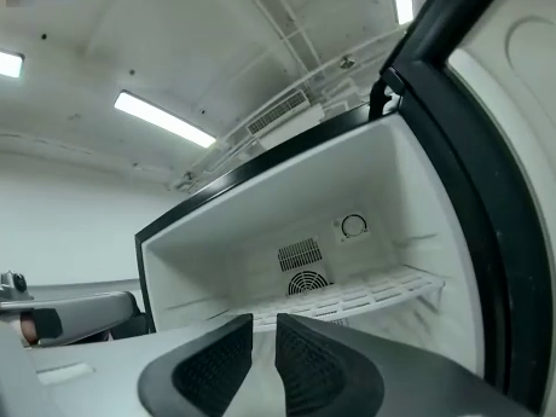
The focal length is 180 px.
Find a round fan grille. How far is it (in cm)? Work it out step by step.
Position in the image: (307, 281)
Edge pixels: (289, 285), (322, 276)
Span in pixels = sqrt((322 - 289)**2 + (285 - 276)**2) = 34 px
Actual span ~ 6.8 cm
Depth = focal length * actual span / span in pixels = 180 * 6.8 / 34 = 36.0 cm
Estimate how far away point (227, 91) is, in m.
2.123
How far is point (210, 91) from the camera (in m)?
2.046
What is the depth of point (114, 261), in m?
2.055
